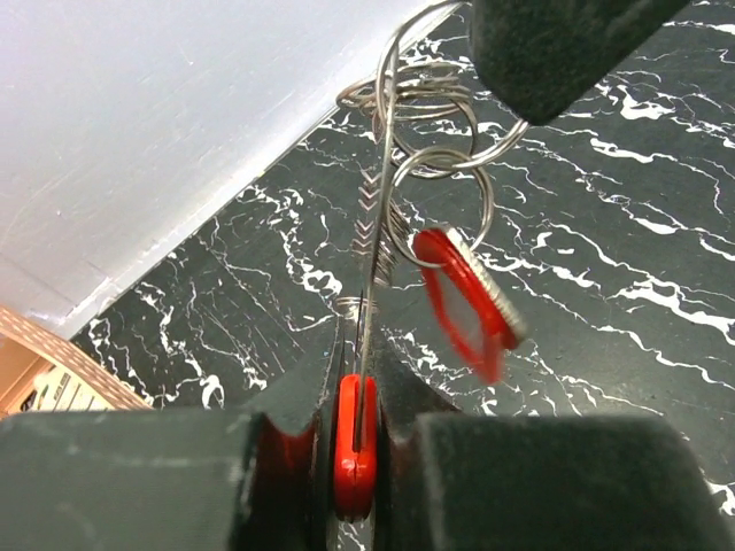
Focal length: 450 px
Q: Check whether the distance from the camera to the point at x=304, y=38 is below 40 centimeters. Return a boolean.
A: False
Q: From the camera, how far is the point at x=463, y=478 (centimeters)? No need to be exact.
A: 3 centimeters.
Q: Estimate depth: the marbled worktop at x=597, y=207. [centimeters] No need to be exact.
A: 35 centimeters.
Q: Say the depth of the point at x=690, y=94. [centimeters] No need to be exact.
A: 38 centimeters.
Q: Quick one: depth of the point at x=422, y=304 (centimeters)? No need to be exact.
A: 35 centimeters.
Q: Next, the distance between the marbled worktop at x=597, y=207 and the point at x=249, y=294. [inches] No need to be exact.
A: 12 inches.
